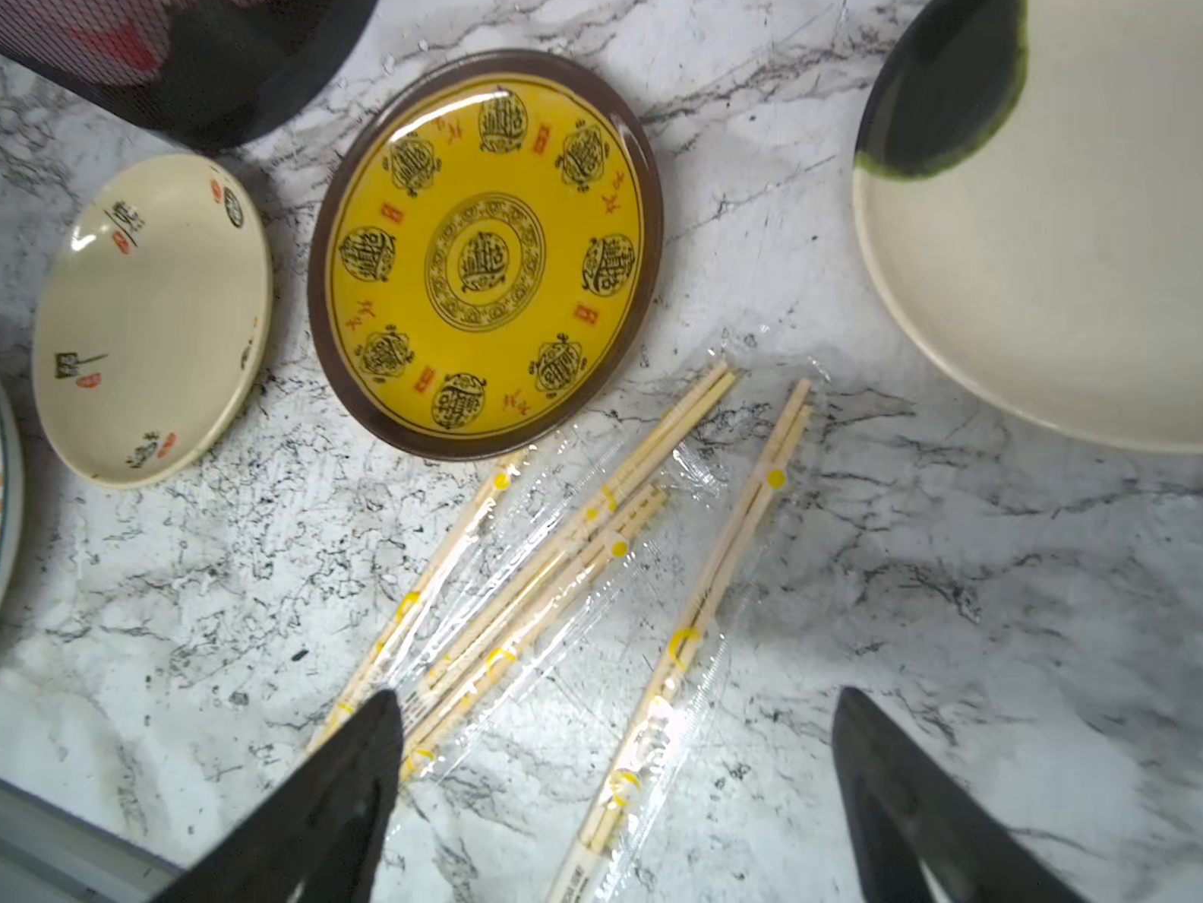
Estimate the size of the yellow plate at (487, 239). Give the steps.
Real size ≈ 15.6 cm
Edges: (443, 458), (527, 51)
Size in pixels = √((527 − 443)² + (458 − 51)²) = 416 px
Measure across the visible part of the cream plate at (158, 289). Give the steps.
Real size ≈ 15.2 cm
Edges: (90, 478), (216, 165)
Size in pixels = √((216 − 90)² + (478 − 165)²) = 337 px
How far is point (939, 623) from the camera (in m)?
0.156
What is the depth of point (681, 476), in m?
0.182
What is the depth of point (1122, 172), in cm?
15.3
